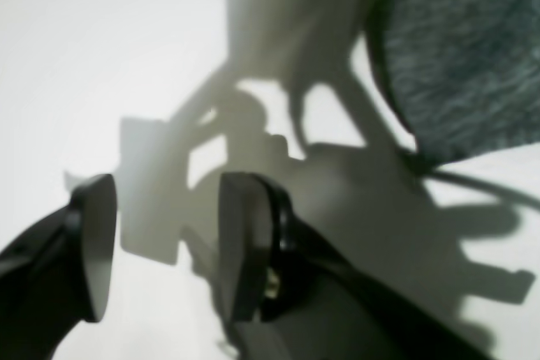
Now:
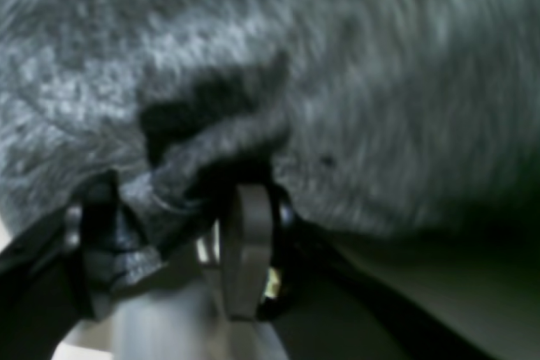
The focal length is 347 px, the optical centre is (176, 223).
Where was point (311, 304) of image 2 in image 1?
on the gripper
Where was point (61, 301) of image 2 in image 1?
on the gripper
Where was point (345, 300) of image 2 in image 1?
on the gripper
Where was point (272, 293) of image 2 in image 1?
on the gripper
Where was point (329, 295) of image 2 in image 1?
on the gripper
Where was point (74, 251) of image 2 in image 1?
on the gripper
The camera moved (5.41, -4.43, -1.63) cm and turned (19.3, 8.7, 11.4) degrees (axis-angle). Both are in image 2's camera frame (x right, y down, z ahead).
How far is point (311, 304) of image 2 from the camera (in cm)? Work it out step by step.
Same point in image 1: it moves with the camera, so can't triangulate
Depth by eye ~ 7.7 cm
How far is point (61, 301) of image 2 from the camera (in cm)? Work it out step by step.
Same point in image 1: it moves with the camera, so can't triangulate
Depth by eye ~ 8.8 cm
